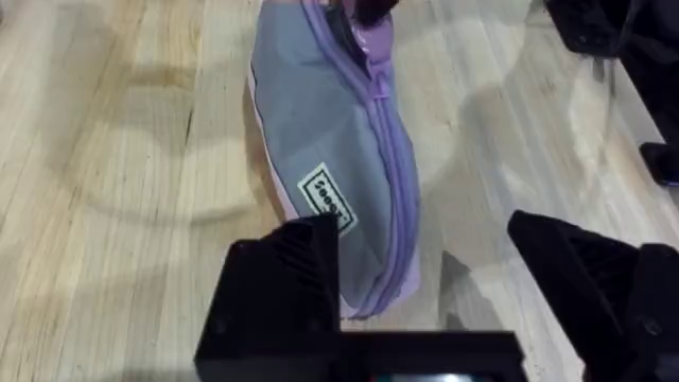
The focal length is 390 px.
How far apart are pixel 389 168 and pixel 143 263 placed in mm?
155

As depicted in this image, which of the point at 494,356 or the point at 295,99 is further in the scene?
the point at 295,99

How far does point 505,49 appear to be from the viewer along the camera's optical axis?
402mm

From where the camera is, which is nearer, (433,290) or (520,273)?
(433,290)

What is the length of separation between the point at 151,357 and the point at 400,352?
0.17 meters

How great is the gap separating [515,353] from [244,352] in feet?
0.20

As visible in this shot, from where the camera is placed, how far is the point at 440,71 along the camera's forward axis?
1.192ft

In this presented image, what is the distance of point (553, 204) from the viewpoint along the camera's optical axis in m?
0.32

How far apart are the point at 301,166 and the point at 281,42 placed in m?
0.07

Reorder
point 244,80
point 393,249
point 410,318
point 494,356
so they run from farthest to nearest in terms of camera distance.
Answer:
point 244,80 → point 410,318 → point 393,249 → point 494,356

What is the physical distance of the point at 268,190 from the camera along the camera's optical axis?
0.27 meters

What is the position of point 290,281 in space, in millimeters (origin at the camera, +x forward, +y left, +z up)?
(119, 14, -27)

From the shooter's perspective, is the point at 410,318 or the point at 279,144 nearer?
the point at 279,144

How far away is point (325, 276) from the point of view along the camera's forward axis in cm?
12.4

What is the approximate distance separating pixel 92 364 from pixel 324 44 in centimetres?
20.3

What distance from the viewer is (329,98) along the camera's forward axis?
0.20 meters

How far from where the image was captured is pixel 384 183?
0.18m

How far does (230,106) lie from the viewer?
293mm

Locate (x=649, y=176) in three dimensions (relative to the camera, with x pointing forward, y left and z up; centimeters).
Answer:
(35.8, -29.0, 1.7)

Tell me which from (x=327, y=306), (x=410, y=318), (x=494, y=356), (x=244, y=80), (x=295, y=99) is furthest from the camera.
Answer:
(x=244, y=80)

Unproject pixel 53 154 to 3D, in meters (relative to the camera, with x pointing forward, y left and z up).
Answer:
(0.247, 0.181, 0.026)

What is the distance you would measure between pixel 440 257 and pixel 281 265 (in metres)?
0.17

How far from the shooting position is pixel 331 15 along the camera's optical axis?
20.2cm
